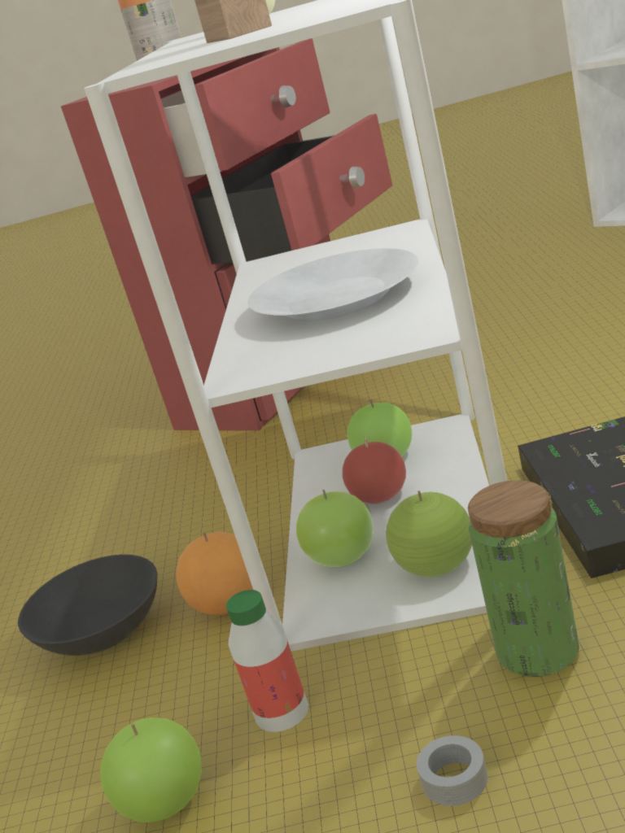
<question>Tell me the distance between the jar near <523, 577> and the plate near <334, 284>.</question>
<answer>37.2 centimeters.</answer>
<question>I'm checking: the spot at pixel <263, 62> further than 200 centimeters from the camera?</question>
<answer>No.</answer>
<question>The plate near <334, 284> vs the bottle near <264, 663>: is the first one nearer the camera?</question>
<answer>No.</answer>
